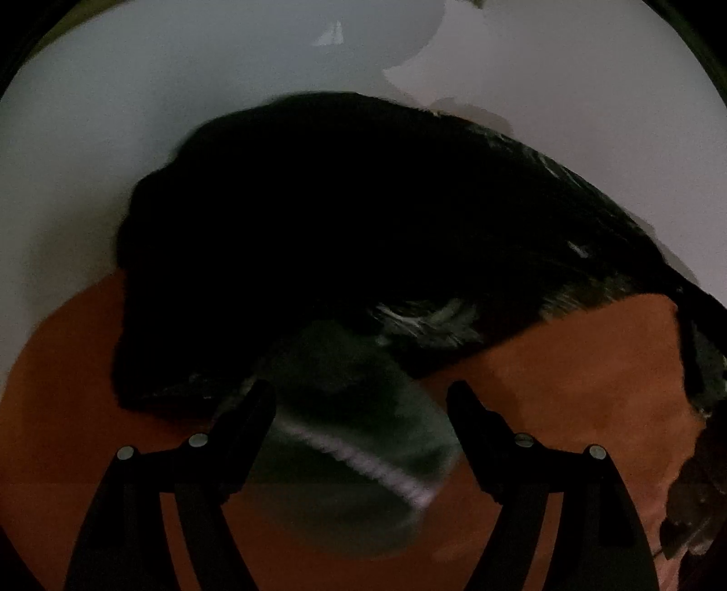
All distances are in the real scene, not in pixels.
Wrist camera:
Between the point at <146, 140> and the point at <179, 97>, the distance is 8cm.
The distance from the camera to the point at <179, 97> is 24cm.
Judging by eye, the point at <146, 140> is 26cm from the camera.
